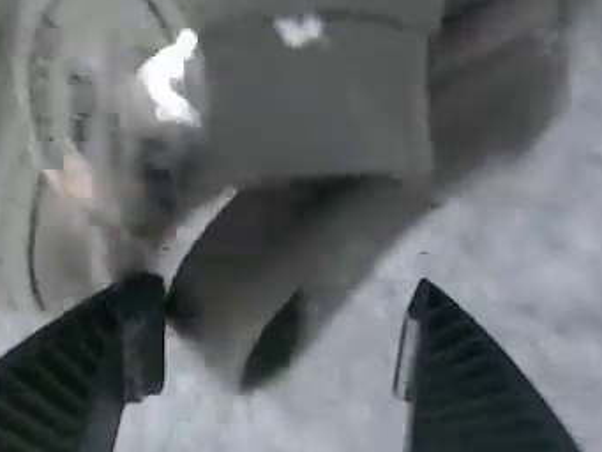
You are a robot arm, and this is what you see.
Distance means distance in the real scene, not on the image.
The direct distance between the spot at (x=64, y=410) and the spot at (x=306, y=442) works out to 95 millimeters.
Depth comparison of the spot at (x=256, y=449) and the spot at (x=588, y=260): the farther is the spot at (x=256, y=449).
Along the camera's viewing axis, the spot at (x=556, y=308) is 160 millimeters out.
The distance between the lens and the spot at (x=205, y=412) is 180 millimeters.
From the look of it, the spot at (x=306, y=442) is 185 millimeters from the camera.
The camera is separated from the spot at (x=583, y=417) by 179 millimeters.
Measured from the camera, the spot at (x=64, y=410) is 98 millimeters away.
